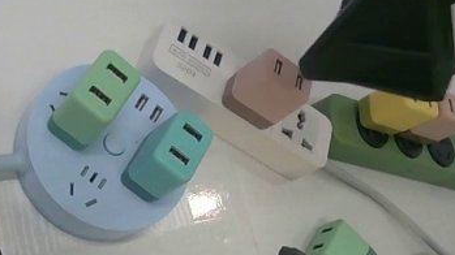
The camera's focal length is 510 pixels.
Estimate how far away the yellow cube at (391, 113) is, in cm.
38.4
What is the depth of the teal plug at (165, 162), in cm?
29.2
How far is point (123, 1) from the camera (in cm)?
37.4
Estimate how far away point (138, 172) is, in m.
0.285
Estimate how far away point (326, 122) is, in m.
0.398
